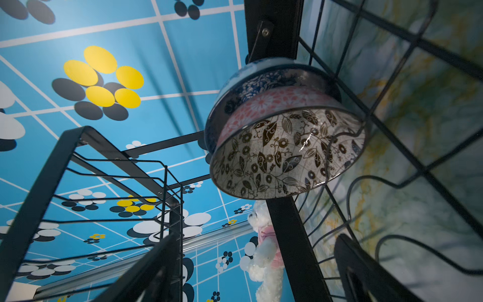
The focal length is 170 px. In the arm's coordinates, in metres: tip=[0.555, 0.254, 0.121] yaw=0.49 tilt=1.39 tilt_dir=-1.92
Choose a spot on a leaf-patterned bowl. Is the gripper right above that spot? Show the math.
Leaf-patterned bowl: at (279, 131)
Where the gripper would land: (413, 198)
Error right in the image ≈ -0.080 m
Error up in the image ≈ -0.040 m, after correcting for the viewing angle (in raw pixels, the point is above the landing spot)
Image right, in the arm's axes = (cos(yaw), sin(yaw)) = (cos(0.49), sin(0.49)) = (0.882, 0.471)
Image up, in the arm's axes = (-sin(yaw), cos(yaw)) = (-0.471, 0.882)
Move = error right × image right + error up × image up = -0.080 × (0.882, 0.471) + (-0.040) × (-0.471, 0.882) = (-0.052, -0.073) m
New position = tip + move = (0.555, 0.254) + (-0.052, -0.073) = (0.503, 0.181) m
Length of the move = √((-0.052)² + (-0.073)²) = 0.090 m
Lined up (within 0.02 m)? 0.090 ≥ 0.02, so no
